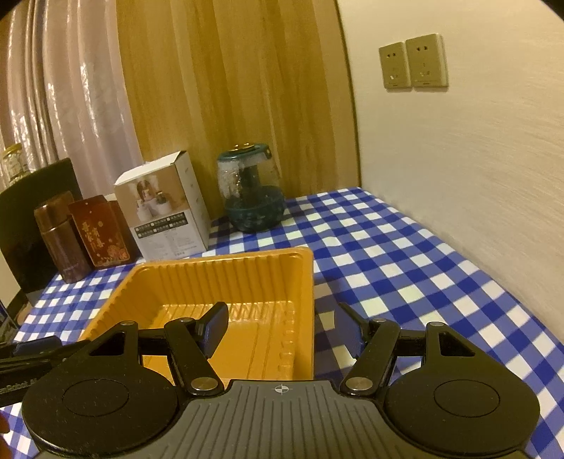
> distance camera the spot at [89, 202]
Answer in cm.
About 42.9 centimetres.
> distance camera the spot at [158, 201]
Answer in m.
It's roughly 0.435 metres from the lens.
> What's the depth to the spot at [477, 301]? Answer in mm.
About 265 millimetres from the camera.
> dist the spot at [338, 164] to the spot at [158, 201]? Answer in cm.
Estimated: 42.7 centimetres.
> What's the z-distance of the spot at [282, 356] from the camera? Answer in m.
Close to 0.272 metres.
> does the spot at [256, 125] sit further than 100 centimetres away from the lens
Nope
